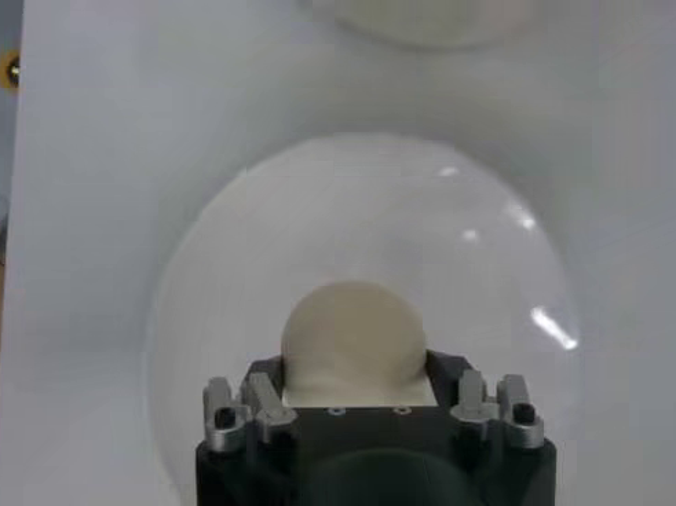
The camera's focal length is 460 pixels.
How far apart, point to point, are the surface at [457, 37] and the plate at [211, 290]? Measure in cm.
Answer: About 26.7 centimetres
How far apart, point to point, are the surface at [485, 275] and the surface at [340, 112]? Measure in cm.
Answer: About 16.5 centimetres
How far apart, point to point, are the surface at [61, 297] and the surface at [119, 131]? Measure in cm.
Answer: About 11.5 centimetres
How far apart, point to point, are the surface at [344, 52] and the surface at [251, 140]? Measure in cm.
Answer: About 9.7 centimetres
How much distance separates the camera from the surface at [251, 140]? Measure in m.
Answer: About 0.320 metres
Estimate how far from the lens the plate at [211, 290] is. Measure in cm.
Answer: About 29.7 centimetres
